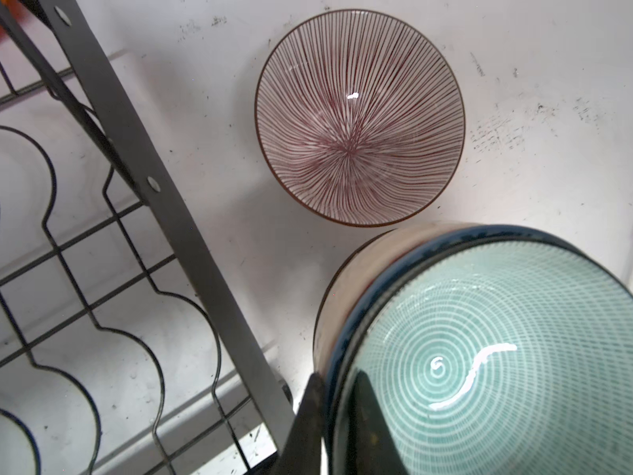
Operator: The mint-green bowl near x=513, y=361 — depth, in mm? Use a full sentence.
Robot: Looking through the camera, the mint-green bowl near x=513, y=361 is about 113 millimetres away.
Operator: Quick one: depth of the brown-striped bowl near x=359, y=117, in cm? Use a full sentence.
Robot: The distance from the camera to the brown-striped bowl near x=359, y=117 is 18.4 centimetres.
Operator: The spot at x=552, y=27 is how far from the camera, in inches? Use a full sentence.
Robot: The distance between the lens and the spot at x=552, y=27 is 8.3 inches.
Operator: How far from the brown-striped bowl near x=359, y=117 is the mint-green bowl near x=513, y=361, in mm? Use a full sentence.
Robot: The estimated distance from the brown-striped bowl near x=359, y=117 to the mint-green bowl near x=513, y=361 is 159 millimetres.
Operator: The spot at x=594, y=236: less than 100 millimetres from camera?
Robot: Nope
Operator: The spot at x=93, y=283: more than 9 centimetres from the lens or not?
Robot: Yep
